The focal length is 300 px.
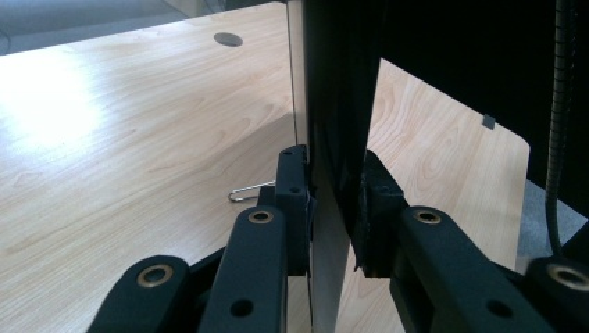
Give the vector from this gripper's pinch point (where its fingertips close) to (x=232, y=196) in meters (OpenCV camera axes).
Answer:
(-0.071, 0.028, 0.188)

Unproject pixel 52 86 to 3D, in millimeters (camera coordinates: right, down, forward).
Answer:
(-272, -90, 336)

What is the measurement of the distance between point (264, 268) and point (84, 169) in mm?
289

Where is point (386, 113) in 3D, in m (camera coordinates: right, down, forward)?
(0.148, -0.086, 0.482)

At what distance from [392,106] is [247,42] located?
27.1cm

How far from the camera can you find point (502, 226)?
37.1 centimetres

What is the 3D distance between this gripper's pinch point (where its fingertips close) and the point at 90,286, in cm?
20.7

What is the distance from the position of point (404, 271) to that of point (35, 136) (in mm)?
353

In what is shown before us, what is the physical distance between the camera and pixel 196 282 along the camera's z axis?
66 mm

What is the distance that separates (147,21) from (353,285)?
6.443ft

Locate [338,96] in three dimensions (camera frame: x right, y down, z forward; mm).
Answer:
(9, -15, 65)

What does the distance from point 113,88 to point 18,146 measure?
0.389 feet

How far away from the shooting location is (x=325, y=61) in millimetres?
61

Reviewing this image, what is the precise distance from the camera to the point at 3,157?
0.869 ft

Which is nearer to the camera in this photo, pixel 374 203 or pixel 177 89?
pixel 374 203

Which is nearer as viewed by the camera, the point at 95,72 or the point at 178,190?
the point at 178,190

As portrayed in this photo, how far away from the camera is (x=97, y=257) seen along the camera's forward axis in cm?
23.0

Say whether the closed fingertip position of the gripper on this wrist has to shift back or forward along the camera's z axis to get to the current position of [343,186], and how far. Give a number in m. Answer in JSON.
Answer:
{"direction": "back", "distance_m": 0.032}

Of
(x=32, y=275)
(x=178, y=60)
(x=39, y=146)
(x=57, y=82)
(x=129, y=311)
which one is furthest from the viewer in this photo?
(x=178, y=60)

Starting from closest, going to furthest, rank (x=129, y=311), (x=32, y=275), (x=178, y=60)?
(x=129, y=311), (x=32, y=275), (x=178, y=60)

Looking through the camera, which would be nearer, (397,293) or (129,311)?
(129,311)

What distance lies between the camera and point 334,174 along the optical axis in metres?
0.078

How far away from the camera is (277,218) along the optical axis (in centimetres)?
7.4

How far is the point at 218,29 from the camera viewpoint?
528 millimetres

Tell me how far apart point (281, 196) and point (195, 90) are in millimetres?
356

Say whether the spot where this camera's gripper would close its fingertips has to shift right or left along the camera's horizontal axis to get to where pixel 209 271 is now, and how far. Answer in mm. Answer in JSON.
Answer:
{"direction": "left", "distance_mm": 30}

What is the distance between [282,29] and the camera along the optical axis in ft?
1.938
